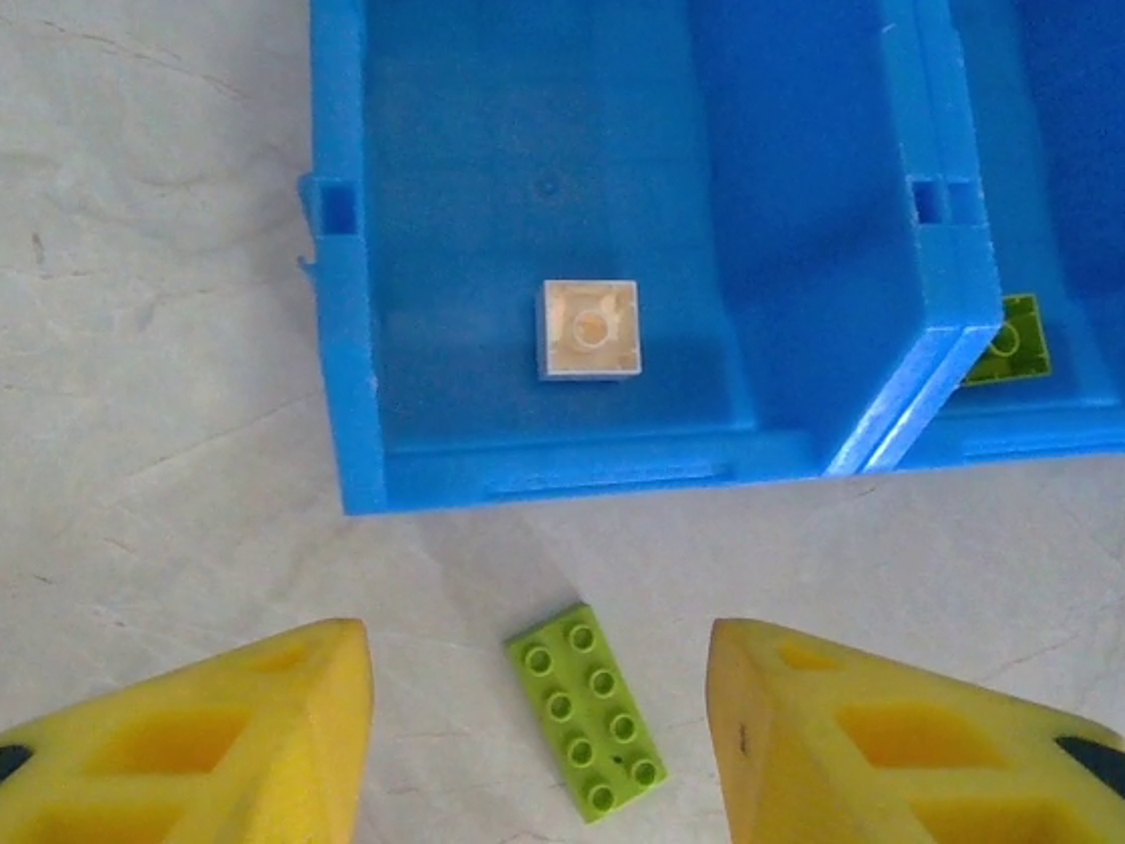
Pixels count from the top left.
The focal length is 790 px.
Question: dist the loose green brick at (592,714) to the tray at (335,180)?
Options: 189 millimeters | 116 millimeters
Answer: 189 millimeters

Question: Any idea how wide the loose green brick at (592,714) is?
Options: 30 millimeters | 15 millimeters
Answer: 30 millimeters

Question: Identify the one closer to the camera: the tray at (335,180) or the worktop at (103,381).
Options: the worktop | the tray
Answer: the tray

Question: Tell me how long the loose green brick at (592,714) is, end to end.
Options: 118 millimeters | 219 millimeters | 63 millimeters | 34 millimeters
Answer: 63 millimeters

